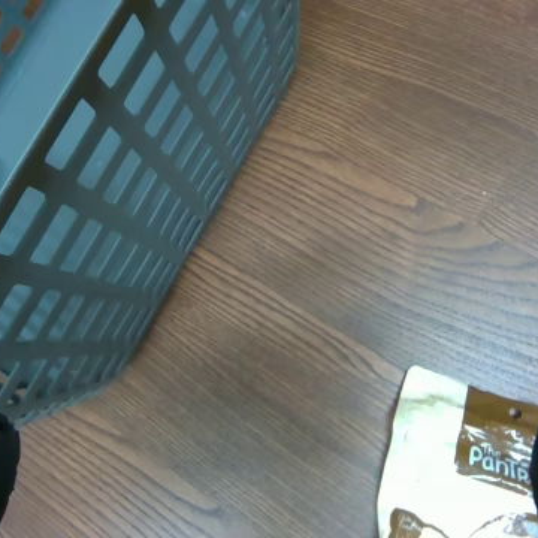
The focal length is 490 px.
The separation between the fingertips and the snack packet at (455, 493) measures twenty-eight centimetres.
